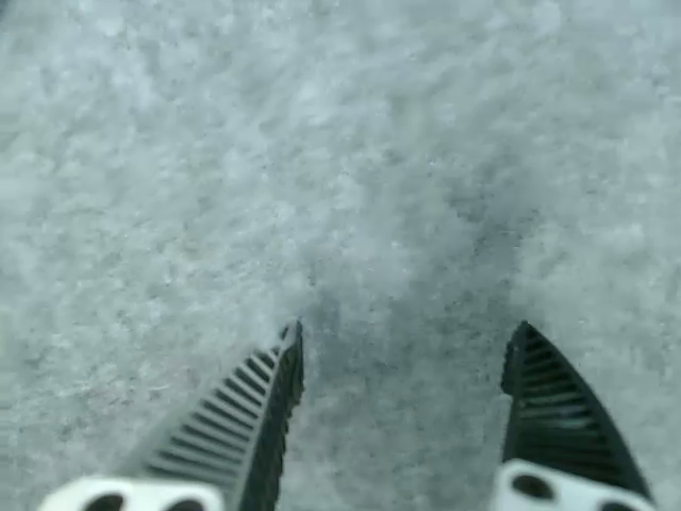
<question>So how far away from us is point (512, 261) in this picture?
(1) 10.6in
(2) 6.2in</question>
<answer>2</answer>
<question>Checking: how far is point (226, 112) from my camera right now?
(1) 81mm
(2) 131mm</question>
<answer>2</answer>
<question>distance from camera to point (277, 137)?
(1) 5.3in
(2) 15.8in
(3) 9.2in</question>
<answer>1</answer>
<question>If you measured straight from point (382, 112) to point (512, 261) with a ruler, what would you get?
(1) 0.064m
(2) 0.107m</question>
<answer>1</answer>
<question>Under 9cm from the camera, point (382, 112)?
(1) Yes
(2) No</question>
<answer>2</answer>
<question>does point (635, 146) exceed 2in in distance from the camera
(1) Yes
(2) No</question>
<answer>1</answer>
